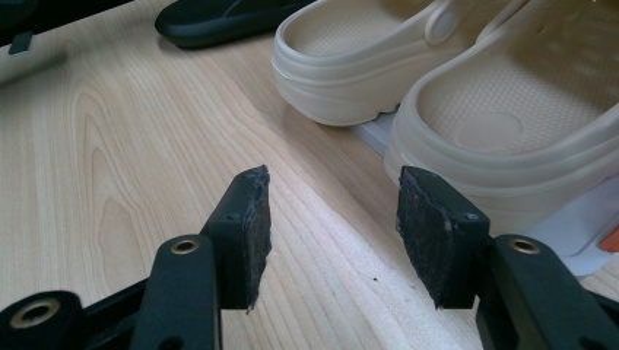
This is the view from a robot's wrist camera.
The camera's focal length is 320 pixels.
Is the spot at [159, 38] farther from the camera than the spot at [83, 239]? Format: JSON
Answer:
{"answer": true}
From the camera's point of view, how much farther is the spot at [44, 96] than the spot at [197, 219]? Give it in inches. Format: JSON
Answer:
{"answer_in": 4.1}
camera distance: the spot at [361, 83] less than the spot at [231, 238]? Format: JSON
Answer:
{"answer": false}
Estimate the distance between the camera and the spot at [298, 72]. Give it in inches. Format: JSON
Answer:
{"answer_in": 7.6}
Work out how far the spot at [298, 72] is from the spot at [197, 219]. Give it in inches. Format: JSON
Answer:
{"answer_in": 4.4}
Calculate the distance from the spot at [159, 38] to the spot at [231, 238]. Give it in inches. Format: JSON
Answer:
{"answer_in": 14.0}
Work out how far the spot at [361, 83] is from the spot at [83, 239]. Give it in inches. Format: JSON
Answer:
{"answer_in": 8.0}
